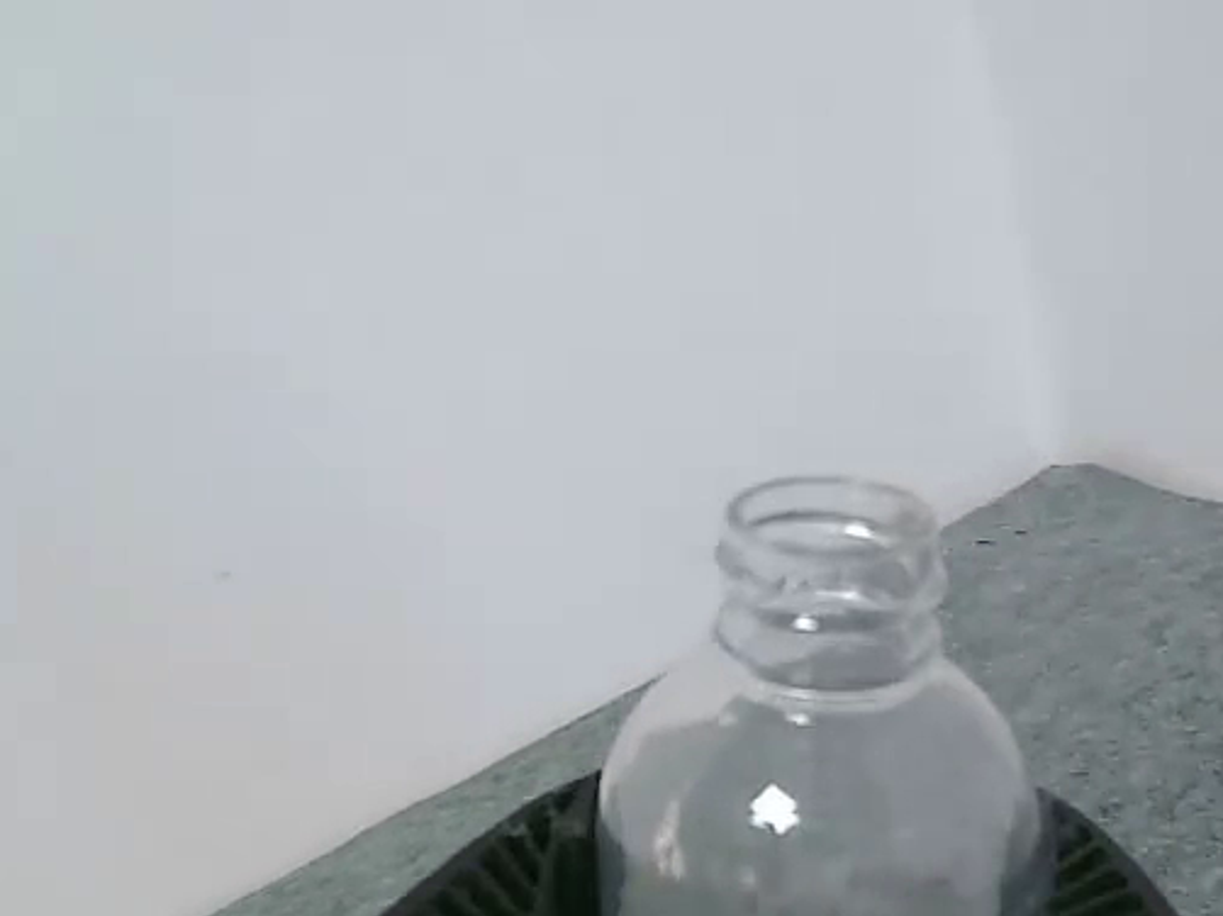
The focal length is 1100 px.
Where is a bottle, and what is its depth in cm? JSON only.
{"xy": [824, 851], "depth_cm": 10.4}
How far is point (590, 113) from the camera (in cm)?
45.1
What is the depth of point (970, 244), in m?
0.56
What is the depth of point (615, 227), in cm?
46.7
